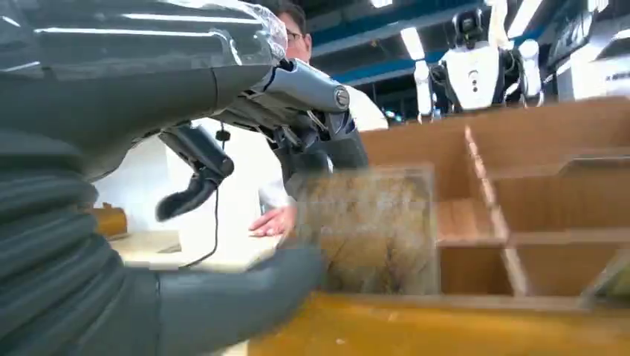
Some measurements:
What's the depth of the surface at (x=462, y=54) in this frame, in centimeters? Tell me briefly. -> Around 108.7 centimetres.
How much distance separates the camera from the surface at (x=520, y=69), in centimeters? Tell me briefly. -> It's roughly 103.3 centimetres from the lens.
Calculate the distance from the surface at (x=520, y=69) to the surface at (x=462, y=54). Give it in centimeters. Tell me briefly. -> Roughly 18.5 centimetres.
